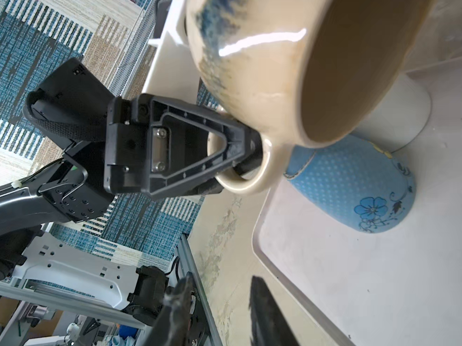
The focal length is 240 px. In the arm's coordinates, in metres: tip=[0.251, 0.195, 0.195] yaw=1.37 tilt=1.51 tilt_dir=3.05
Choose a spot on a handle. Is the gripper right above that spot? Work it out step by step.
Handle: at (252, 183)
Going straight down, the gripper lands: below the image
Offset right in the image ~ 0.015 m
Offset up in the image ~ 0.051 m
Image right, in the arm's axes = (cos(yaw), sin(yaw)) = (cos(1.37), sin(1.37)) = (0.199, 0.980)
Image up, in the arm's axes = (-sin(yaw), cos(yaw)) = (-0.980, 0.199)
Move = offset right * image right + offset up * image up = 0.015 * (0.199, 0.980) + 0.051 * (-0.980, 0.199) = (-0.047, 0.025) m
New position = tip + move = (0.251, 0.195) + (-0.047, 0.025) = (0.204, 0.220) m
Distance to move = sqrt((-0.047)**2 + 0.025**2) = 0.053 m
Lined up (within 0.02 m)? 0.053 >= 0.02, so no
